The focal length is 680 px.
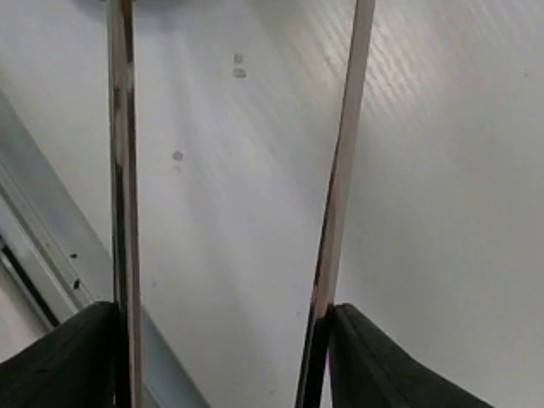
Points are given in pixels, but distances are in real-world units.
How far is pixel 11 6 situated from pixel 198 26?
75mm

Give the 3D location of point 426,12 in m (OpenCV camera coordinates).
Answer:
(0.054, -0.067, 0.242)

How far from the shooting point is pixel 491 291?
0.249m

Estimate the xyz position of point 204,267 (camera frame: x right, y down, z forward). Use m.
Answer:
(-0.026, 0.025, 0.261)

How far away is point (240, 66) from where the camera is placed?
251 millimetres

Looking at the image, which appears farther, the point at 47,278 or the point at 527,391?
the point at 47,278

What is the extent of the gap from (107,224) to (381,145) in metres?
0.109

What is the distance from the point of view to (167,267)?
0.862ft

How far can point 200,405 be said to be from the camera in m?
0.268

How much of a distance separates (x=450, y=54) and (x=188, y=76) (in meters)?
0.095

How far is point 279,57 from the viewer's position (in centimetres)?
24.9

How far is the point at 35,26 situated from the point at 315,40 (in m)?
0.108

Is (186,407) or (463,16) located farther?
(186,407)

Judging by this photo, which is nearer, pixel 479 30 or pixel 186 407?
pixel 479 30

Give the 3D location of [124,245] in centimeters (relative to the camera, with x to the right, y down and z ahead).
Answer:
(-5.7, 1.6, 25.9)

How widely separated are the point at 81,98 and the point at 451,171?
0.142m

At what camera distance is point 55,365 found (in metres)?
0.102

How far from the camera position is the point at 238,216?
257mm

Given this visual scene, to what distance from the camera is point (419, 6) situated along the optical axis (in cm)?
24.2

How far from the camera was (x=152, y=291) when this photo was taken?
0.867 feet

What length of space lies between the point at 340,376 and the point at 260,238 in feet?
0.437
